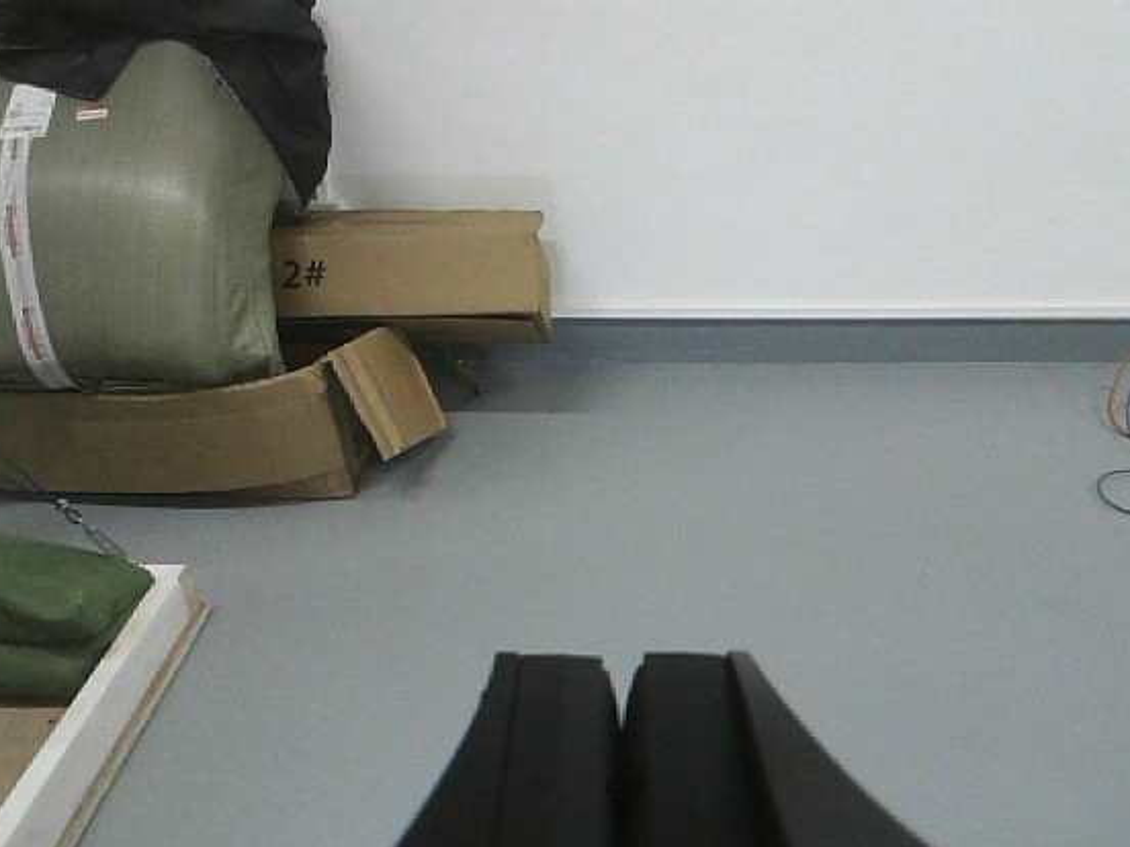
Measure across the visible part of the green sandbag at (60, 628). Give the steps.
True span ~ 20.5 cm
Endpoints: (60, 547), (60, 700)
Span in the image = 700 - 547 = 153 px
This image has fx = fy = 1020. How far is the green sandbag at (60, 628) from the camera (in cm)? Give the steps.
Depth = focal length * true span / span in the image = 1020 * 20.5 / 153 = 136.7 cm
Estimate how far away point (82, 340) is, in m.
1.583
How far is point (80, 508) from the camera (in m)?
1.665
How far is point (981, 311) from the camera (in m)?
2.164
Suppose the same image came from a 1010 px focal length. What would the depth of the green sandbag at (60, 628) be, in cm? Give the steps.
Depth = focal length * true span / span in the image = 1010 * 20.5 / 153 = 135.3 cm
